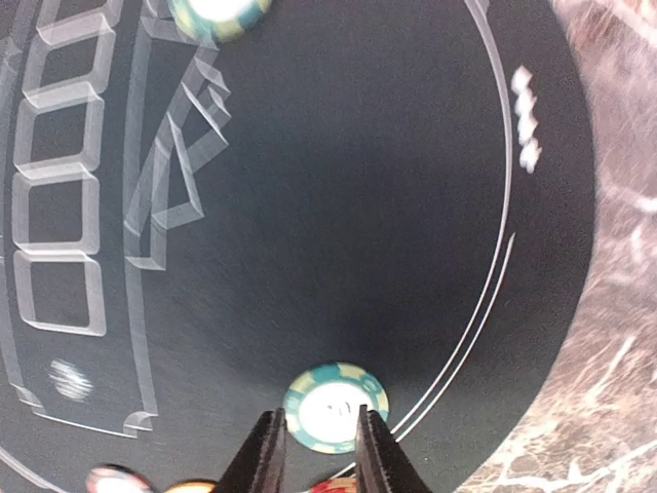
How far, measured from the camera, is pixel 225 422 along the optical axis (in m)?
0.128

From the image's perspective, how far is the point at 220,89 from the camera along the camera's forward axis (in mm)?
121

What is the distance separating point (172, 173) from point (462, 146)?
11.1 cm

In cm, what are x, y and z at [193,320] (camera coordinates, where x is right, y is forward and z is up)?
(-4.8, 12.6, -2.8)

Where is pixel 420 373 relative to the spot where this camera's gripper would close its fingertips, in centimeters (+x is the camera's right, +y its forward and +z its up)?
(3.9, 3.4, 0.3)

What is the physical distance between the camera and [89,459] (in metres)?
0.129

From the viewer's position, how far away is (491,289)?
0.127m

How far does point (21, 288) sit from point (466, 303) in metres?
0.198

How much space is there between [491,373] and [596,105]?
13.8cm

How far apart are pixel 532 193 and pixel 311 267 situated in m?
0.095

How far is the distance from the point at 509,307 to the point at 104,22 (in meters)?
0.219

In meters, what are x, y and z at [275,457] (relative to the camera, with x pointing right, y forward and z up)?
(-0.011, 0.077, -0.053)

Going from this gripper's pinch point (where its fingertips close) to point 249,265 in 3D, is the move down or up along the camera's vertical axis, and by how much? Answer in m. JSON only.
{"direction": "up", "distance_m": 0.045}

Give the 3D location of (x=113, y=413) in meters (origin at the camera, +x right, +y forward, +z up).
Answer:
(-0.093, 0.128, -0.075)

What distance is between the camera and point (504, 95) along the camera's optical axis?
4.84 inches

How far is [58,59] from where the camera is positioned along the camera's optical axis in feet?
0.390

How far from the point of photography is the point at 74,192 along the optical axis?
0.123 metres

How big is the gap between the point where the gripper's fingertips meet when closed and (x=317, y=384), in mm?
32

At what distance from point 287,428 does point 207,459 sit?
0.135 ft

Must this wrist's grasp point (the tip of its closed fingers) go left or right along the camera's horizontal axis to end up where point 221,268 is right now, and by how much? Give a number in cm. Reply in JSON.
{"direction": "left", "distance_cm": 3.6}

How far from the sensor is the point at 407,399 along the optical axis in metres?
0.129

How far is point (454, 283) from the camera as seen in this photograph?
126 mm
